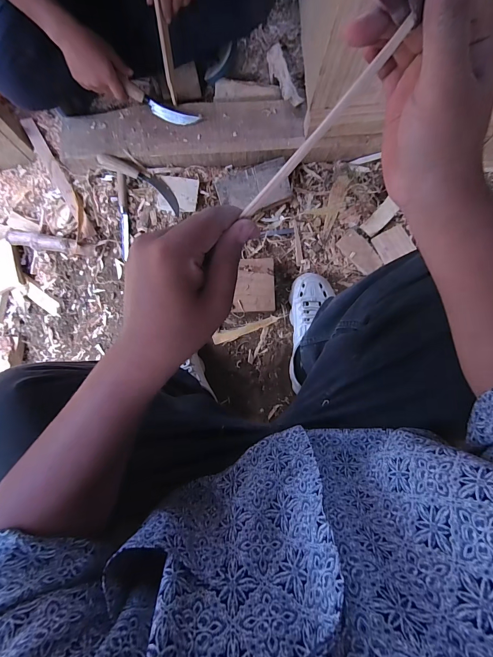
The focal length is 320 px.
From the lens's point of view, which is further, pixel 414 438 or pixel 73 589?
pixel 414 438

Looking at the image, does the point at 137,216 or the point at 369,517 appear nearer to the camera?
the point at 369,517

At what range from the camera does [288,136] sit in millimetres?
733

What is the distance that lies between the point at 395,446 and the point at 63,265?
0.835 m

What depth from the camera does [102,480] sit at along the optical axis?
280mm

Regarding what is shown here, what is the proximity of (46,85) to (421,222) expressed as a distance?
85.2cm

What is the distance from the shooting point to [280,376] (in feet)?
2.501

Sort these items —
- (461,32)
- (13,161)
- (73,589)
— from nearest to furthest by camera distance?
(461,32) → (73,589) → (13,161)

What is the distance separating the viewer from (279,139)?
72.7 centimetres

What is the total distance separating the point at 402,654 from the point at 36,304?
3.143ft

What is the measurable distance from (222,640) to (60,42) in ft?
2.935

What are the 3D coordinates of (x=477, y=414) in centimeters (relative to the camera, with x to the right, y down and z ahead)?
(21.3, 7.9, 29.6)

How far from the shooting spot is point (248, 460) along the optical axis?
13.54 inches

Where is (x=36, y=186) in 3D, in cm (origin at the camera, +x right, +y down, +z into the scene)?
(-56.8, -38.5, 86.8)

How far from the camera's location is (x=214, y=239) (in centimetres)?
21.9

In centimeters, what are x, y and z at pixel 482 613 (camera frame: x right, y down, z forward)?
(12.9, 15.6, 17.5)

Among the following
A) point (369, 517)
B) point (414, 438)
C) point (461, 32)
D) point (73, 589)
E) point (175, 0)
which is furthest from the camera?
point (175, 0)

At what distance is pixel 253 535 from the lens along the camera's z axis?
0.261m

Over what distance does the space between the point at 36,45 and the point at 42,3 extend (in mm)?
107

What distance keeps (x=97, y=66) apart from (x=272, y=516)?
33.18 inches

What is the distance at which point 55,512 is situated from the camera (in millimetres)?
244

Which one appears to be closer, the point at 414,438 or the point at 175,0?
the point at 414,438

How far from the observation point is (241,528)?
0.267 metres
